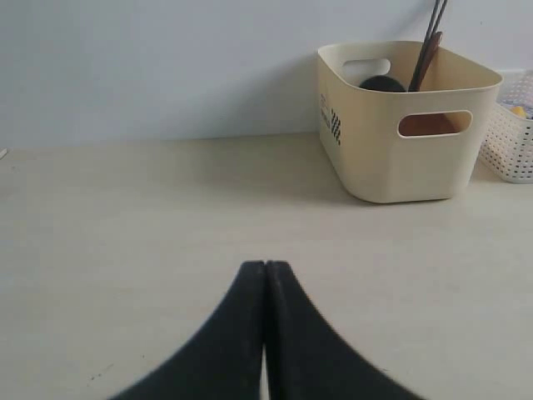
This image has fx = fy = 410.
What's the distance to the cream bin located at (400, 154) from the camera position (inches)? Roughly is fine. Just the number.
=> 18
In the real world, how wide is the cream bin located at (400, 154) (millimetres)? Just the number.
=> 234
